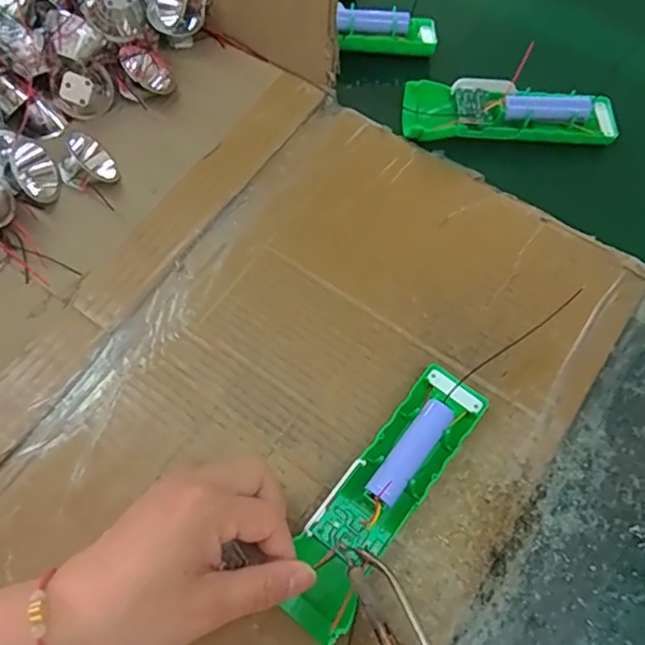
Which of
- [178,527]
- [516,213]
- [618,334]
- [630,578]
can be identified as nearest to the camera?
[178,527]

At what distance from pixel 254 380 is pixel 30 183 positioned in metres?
0.207

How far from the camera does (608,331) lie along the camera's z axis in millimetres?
367

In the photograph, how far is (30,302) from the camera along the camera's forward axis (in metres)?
0.376

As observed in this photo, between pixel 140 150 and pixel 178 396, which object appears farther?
pixel 140 150

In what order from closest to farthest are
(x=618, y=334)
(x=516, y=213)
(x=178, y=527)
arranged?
(x=178, y=527), (x=618, y=334), (x=516, y=213)

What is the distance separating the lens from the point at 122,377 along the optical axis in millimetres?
365

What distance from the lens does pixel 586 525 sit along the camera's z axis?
0.333 meters

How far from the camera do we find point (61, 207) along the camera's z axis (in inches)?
16.16

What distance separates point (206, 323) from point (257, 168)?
4.86 inches

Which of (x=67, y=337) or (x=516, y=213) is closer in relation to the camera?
(x=67, y=337)

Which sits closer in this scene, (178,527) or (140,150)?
(178,527)

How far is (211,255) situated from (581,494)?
0.277 metres

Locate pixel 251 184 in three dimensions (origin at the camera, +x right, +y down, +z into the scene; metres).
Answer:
(-0.051, -0.099, 0.418)

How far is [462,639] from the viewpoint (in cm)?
31.2

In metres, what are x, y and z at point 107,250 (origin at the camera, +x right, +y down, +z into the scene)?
(-0.147, -0.049, 0.397)

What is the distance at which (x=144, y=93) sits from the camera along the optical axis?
16.82 inches

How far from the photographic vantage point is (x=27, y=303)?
375mm

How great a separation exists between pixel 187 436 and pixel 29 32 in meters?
0.302

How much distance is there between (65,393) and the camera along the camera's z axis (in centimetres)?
35.7

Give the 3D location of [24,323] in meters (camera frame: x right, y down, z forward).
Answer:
(-0.190, 0.001, 0.370)

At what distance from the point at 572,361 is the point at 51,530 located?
0.327 m

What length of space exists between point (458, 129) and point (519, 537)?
0.278m
